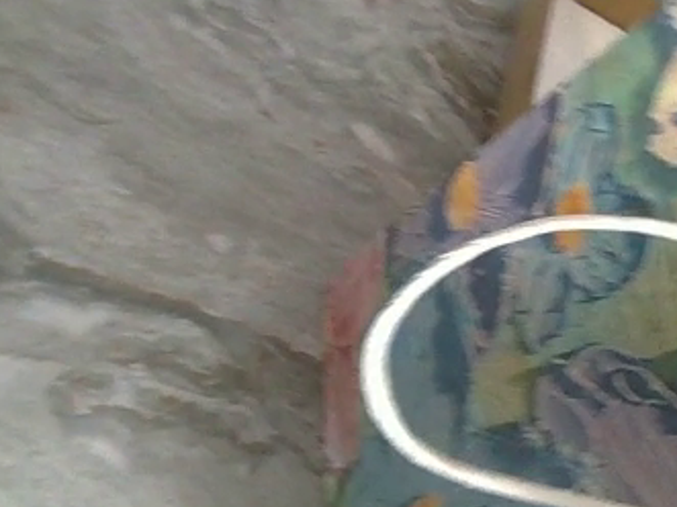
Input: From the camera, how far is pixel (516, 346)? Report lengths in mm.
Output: 241 millimetres
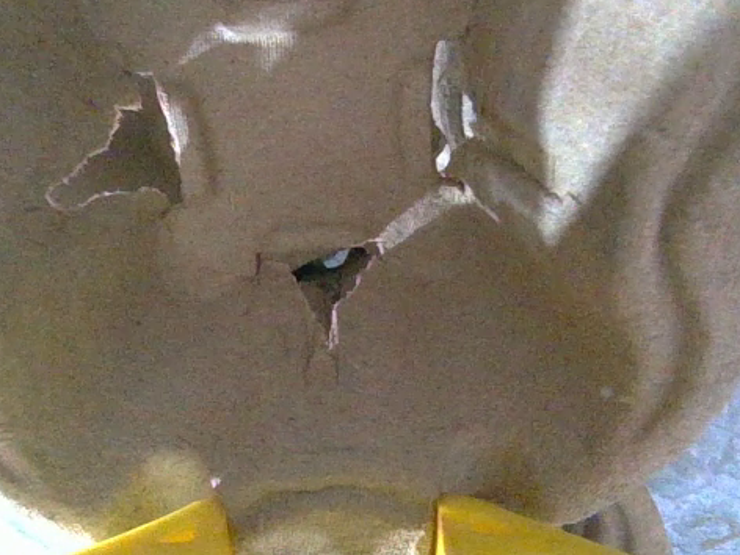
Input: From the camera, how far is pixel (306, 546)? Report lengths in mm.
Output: 77 millimetres
